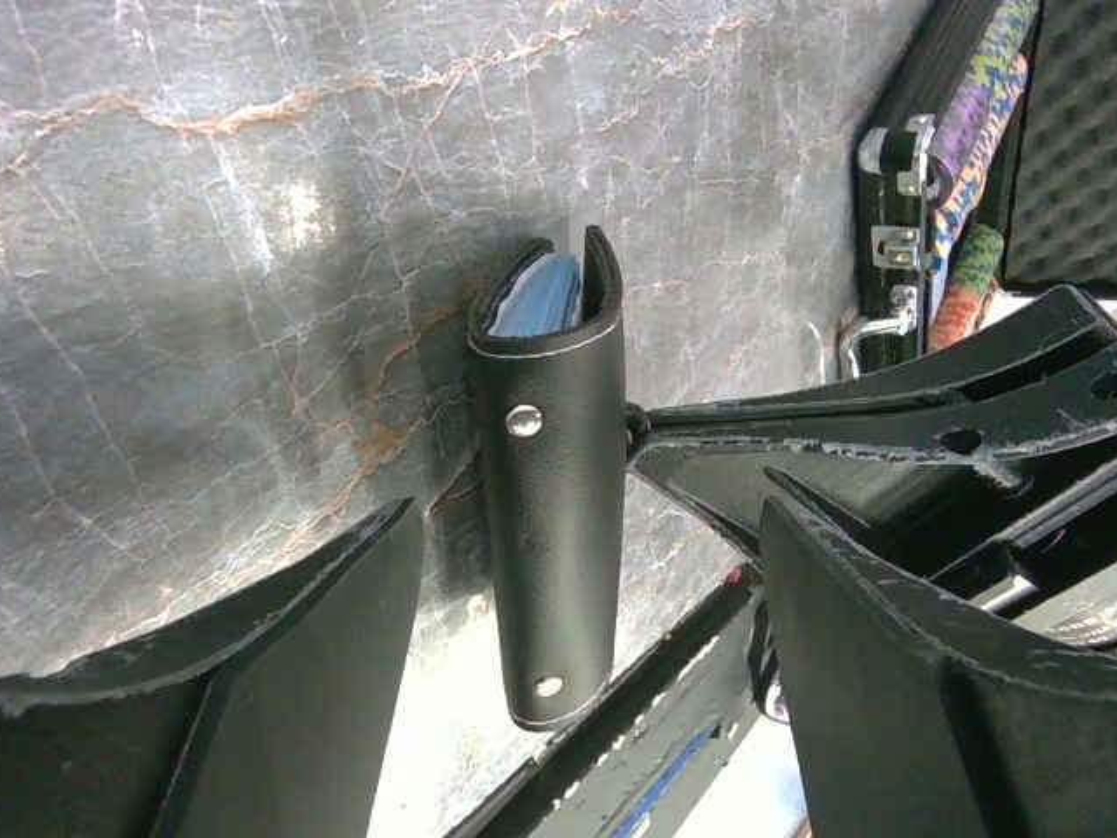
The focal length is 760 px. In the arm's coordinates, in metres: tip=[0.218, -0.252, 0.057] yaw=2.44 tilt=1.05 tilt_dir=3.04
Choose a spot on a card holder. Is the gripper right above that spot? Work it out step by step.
Card holder: at (548, 376)
Going straight down, the gripper lands at: (543, 499)
Gap right in the image ~ -0.003 m
Gap up in the image ~ 0.028 m
Image right, in the arm's axes = (cos(yaw), sin(yaw)) = (cos(2.44), sin(2.44)) = (-0.764, 0.645)
Image up, in the arm's axes = (-sin(yaw), cos(yaw)) = (-0.645, -0.764)
Move = gap right * image right + gap up * image up = -0.003 * (-0.764, 0.645) + 0.028 * (-0.645, -0.764) = (-0.016, -0.023) m
Goal = tip + move = (0.218, -0.252) + (-0.016, -0.023) = (0.202, -0.275) m
Distance to move = sqrt((-0.016)**2 + (-0.023)**2) = 0.028 m
Lined up (within 0.02 m)? 0.028 >= 0.02, so no
